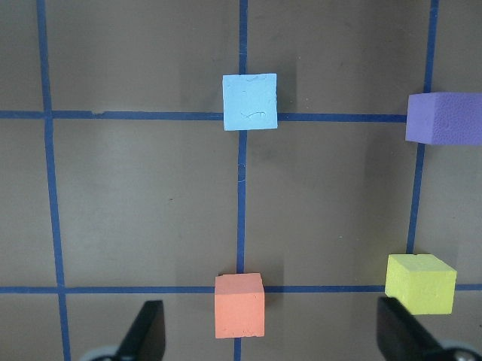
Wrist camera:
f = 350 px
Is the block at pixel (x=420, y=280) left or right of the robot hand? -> Going by the photo, right.
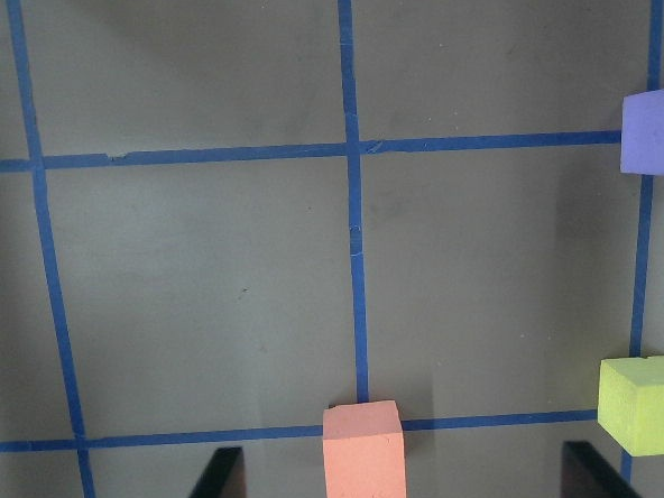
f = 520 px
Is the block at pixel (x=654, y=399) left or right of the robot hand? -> Going by the photo, right.
